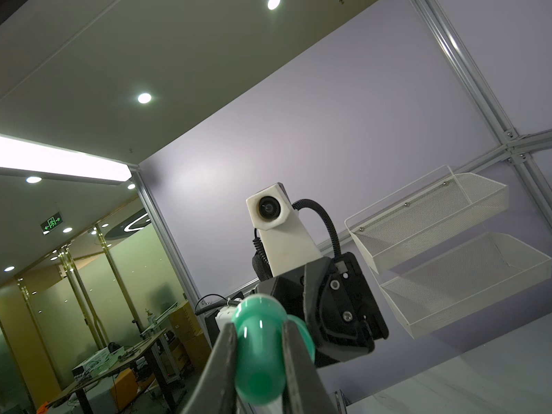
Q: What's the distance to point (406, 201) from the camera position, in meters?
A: 0.693 meters
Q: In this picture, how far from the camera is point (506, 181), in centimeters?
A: 69.8 centimeters
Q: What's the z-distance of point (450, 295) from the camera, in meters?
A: 0.675 meters
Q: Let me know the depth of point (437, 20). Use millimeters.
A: 674 millimeters
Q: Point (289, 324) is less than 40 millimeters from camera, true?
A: no
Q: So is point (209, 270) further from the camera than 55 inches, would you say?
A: no
